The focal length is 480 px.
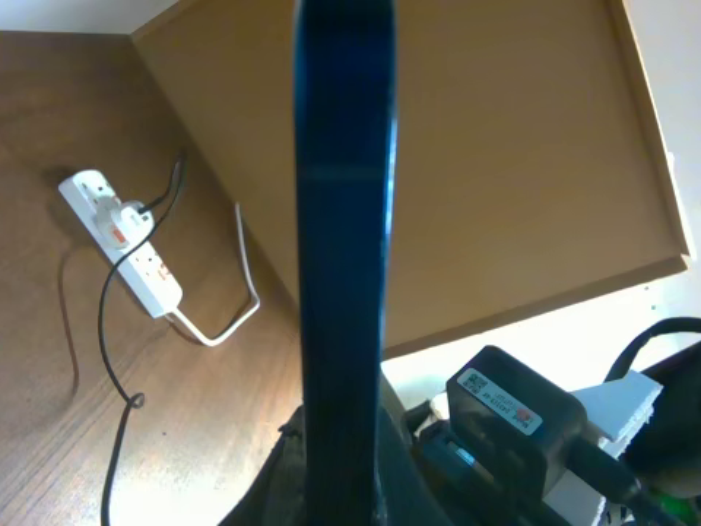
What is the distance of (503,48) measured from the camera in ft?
2.627

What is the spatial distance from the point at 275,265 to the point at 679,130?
193.8 centimetres

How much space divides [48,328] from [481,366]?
47.6 centimetres

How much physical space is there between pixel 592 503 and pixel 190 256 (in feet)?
2.311

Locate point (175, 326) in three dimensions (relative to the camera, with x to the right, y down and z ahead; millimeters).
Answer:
(-247, 90, 671)

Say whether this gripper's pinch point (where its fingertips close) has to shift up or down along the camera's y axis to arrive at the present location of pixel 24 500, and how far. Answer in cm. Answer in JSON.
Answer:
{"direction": "down", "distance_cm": 16.7}

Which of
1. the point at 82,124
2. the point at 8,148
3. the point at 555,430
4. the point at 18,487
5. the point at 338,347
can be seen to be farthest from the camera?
the point at 82,124

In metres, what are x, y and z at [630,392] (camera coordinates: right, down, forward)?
(0.106, 0.049, 0.178)

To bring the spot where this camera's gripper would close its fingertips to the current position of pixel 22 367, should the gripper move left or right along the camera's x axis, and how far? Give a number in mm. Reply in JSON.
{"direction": "left", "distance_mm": 308}

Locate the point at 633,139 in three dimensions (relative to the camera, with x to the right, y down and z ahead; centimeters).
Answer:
(50.4, -22.0, 83.5)

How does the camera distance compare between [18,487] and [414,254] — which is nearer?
[18,487]

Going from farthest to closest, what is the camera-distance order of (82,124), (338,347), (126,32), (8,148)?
(126,32) > (82,124) > (8,148) > (338,347)

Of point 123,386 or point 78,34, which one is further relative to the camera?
point 78,34

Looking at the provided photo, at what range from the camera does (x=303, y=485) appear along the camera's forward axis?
0.202 ft

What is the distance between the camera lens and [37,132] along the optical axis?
579 millimetres

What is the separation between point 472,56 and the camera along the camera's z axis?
809 millimetres

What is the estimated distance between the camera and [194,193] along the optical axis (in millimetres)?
870

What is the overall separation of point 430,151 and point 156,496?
68.6cm

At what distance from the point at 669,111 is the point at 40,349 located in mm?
2365

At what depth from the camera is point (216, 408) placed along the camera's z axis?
0.680m

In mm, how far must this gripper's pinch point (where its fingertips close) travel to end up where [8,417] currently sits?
451

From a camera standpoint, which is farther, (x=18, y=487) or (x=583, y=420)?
(x=18, y=487)

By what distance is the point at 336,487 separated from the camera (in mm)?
63

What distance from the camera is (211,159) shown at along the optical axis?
0.968 meters

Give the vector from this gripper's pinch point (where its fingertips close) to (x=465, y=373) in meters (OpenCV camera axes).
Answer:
(0.042, 0.006, 0.076)

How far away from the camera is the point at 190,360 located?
673 mm

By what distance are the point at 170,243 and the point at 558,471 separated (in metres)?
0.681
